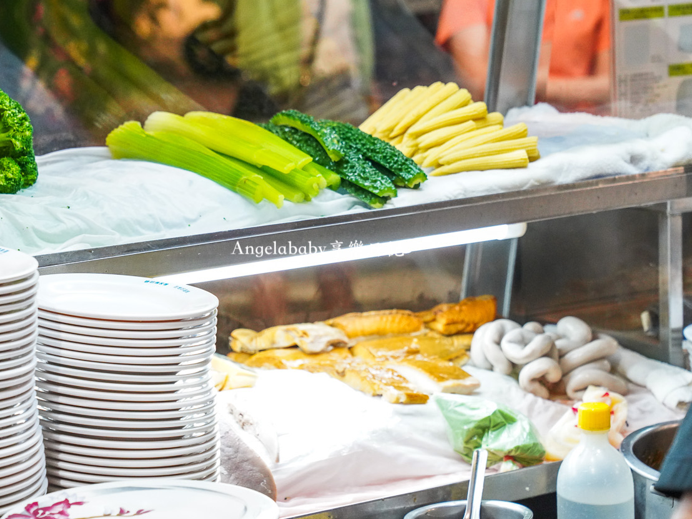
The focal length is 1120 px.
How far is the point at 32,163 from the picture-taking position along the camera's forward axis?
2440mm

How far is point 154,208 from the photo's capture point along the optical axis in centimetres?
235

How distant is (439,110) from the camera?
3043 mm

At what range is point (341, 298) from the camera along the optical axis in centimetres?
331

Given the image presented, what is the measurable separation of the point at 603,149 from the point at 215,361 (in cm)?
111

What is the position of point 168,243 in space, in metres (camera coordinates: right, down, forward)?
(-0.35, -0.03, 2.22)

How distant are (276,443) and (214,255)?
50 centimetres

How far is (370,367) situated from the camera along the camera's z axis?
9.69 ft

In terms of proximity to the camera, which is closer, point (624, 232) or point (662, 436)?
point (662, 436)

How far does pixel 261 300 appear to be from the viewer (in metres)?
3.16

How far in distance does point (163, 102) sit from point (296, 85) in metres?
0.43

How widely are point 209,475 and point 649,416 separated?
1492mm

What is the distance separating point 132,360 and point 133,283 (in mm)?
240

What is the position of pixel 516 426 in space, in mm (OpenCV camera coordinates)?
(411, 403, 2719)

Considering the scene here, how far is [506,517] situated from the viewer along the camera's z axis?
2474 millimetres

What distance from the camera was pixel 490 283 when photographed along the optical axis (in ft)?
11.4

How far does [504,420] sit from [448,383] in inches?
8.9

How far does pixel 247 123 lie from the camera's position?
9.00ft

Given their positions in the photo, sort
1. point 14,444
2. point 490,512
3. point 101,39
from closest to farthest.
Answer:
1. point 14,444
2. point 490,512
3. point 101,39

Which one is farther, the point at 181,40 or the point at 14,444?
the point at 181,40

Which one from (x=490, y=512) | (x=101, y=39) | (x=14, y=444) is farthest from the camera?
(x=101, y=39)

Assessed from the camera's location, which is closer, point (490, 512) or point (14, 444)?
point (14, 444)

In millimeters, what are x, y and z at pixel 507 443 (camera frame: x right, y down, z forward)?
(382, 437, 2665)
